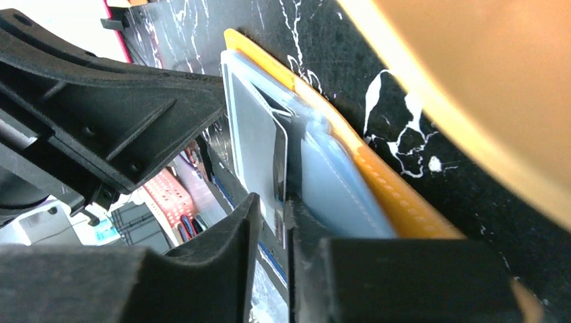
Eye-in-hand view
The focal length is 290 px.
Q: depth from camera for the point at 304,241
(in cm) Number only.
A: 8.2
Q: I want to know how far the point at 423,252 is from the camera. (in cm) Number only.
A: 3.3
Q: camera to the point at 161,305 distance pls
(in cm) Number only.
A: 3.7
Q: Depth of the point at 345,202 from the viewer? (in cm) Number only.
A: 10.2
Q: Report the depth value at the point at 339,86. (in cm) Number only.
A: 9.9
Q: how much deeper in the frame is the point at 72,149 than the point at 244,217
(in cm) Number only.
A: 4.3
